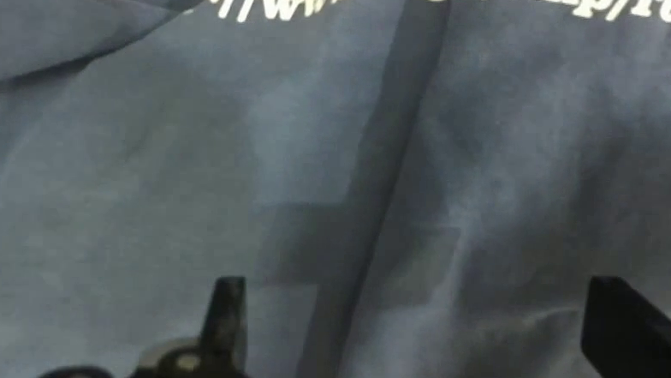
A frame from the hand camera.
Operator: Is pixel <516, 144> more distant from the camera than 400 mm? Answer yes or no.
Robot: no
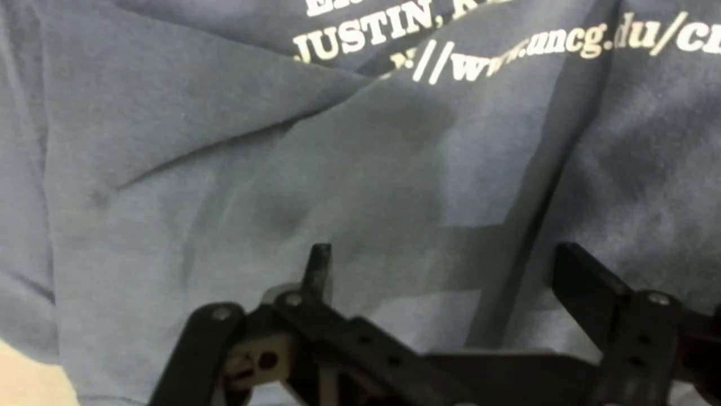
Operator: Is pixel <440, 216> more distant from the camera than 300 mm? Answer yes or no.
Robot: no
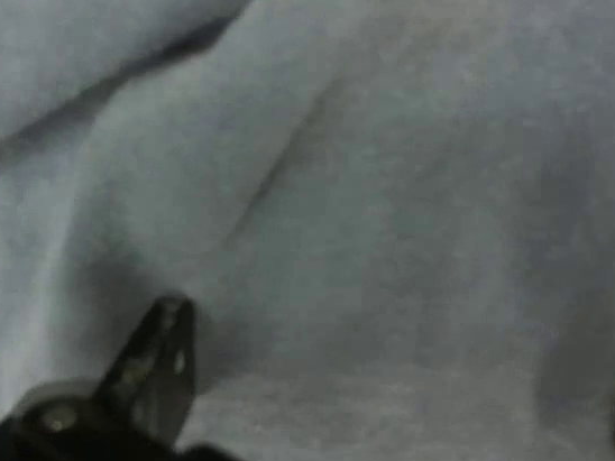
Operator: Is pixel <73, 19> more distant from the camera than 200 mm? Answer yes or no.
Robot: no
